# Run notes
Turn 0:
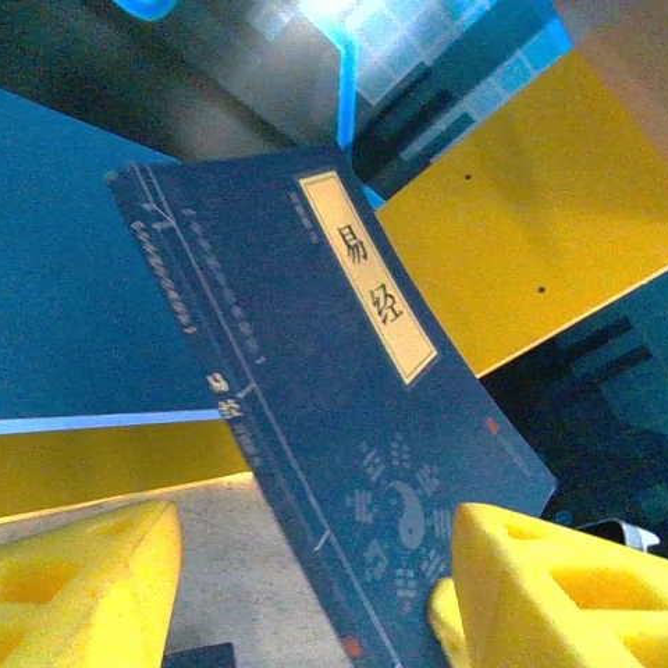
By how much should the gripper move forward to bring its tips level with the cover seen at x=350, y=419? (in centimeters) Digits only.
8.3
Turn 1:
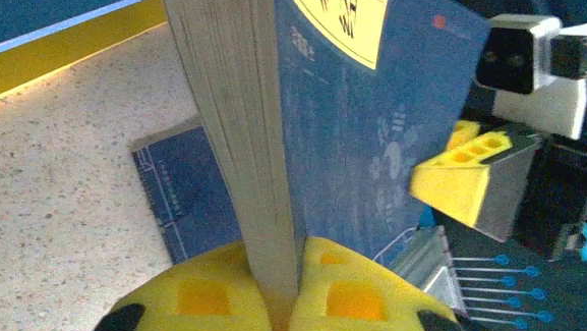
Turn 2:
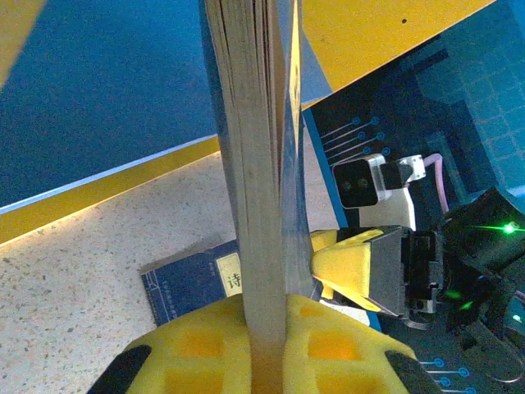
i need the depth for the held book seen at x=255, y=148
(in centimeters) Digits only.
6.3
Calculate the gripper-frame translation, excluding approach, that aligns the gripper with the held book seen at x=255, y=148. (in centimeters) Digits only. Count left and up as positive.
[0.3, 5.3]
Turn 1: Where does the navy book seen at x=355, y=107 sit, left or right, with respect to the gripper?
right
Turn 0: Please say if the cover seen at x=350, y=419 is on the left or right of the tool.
right
